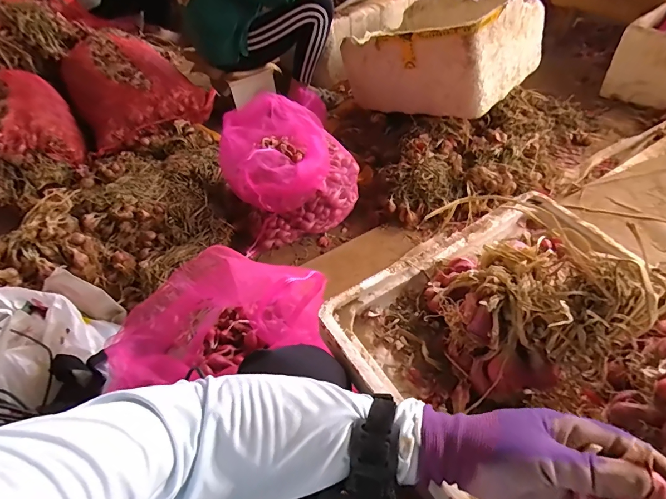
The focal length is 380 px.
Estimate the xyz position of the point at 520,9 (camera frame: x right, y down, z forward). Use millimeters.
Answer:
(580, -741, 1176)

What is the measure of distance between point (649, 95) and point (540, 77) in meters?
0.41

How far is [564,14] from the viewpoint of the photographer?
182.7 centimetres

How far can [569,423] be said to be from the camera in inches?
10.86

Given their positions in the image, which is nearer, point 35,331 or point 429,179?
point 35,331

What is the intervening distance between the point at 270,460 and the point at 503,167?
110.9cm

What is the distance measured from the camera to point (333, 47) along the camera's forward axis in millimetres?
1597

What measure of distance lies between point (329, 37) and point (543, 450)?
5.498ft

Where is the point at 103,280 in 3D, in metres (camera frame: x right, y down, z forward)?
(-0.575, 0.079, 0.957)

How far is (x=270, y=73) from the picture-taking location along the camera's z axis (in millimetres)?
1495

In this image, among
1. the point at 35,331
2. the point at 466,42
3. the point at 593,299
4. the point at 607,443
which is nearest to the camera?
the point at 607,443

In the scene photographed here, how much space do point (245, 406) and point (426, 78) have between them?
1.26 m

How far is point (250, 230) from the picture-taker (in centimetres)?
115.5

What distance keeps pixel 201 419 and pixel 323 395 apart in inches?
3.77

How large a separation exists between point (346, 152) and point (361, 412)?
0.90m

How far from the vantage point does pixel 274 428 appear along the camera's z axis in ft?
0.97

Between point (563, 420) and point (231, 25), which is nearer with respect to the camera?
point (563, 420)

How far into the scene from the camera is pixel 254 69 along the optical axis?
1.45 m

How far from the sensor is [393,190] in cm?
110.6

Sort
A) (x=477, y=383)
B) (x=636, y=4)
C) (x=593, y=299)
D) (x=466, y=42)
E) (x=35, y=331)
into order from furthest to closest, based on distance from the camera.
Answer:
(x=636, y=4)
(x=466, y=42)
(x=35, y=331)
(x=477, y=383)
(x=593, y=299)

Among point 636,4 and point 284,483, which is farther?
point 636,4

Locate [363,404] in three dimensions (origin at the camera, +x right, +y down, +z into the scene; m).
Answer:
(0.025, 0.127, 0.312)

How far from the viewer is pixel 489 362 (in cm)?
39.5
